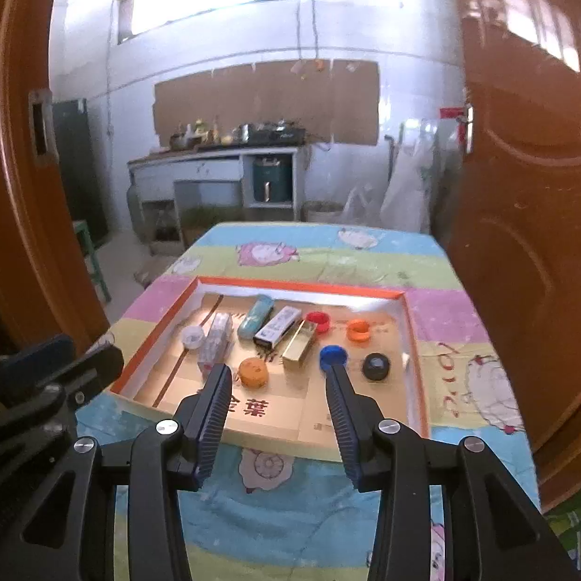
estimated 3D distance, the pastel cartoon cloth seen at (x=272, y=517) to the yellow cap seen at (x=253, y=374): 146 millimetres
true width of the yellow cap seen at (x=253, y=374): 29 millimetres
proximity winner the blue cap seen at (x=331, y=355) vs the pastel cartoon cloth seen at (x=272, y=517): the pastel cartoon cloth
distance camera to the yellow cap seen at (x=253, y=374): 286 millimetres
